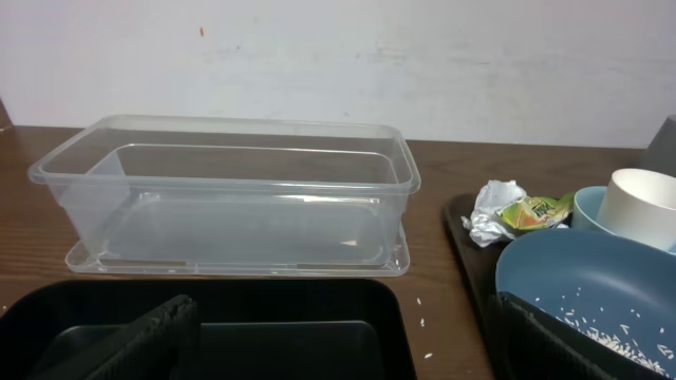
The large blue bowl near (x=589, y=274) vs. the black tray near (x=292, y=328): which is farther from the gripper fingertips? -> the large blue bowl
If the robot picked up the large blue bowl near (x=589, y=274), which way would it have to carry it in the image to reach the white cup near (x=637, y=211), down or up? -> up
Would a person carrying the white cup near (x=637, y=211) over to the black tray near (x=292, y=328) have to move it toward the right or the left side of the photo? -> left
